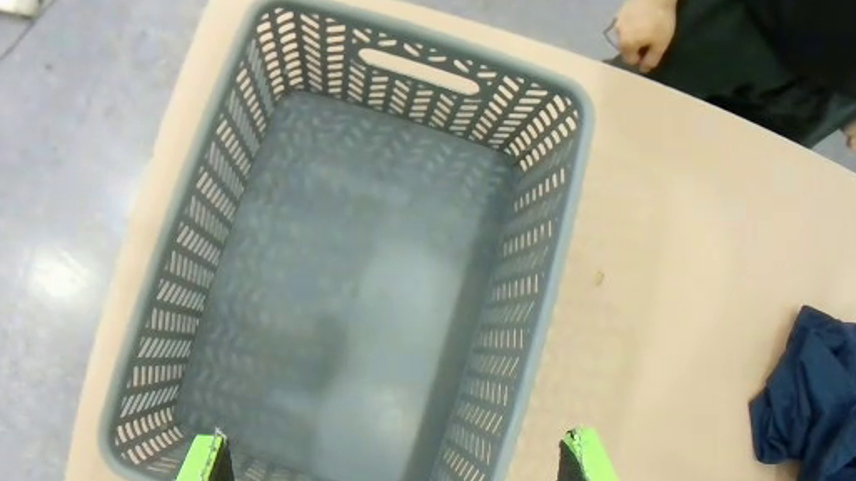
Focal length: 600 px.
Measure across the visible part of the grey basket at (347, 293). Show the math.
True size ≈ 22.6 cm
Edge pixels: (172, 223), (542, 341)
Size in pixels = √((542 - 172)² + (341 - 223)²) = 388 px
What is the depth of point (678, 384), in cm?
45.7
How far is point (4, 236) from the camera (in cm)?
128.8
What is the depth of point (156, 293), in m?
0.336
